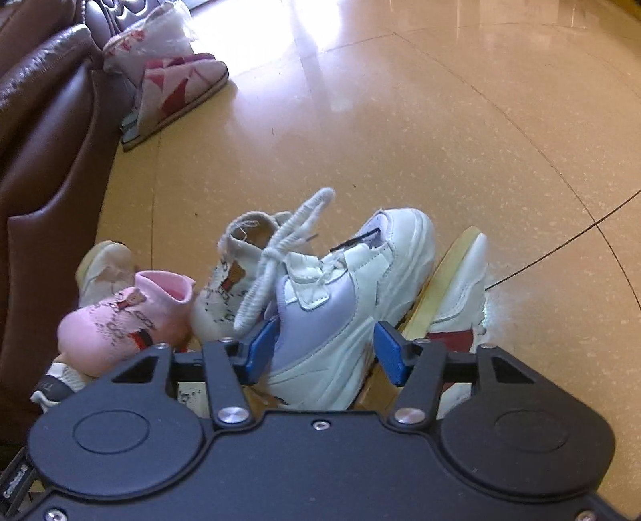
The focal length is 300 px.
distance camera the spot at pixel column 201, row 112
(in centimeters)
Roughly 43.5 cm.
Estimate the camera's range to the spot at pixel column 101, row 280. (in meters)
Roughly 0.238 m.
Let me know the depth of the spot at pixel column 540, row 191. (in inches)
Roughly 9.4 in.
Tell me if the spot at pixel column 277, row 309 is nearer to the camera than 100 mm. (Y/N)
N.
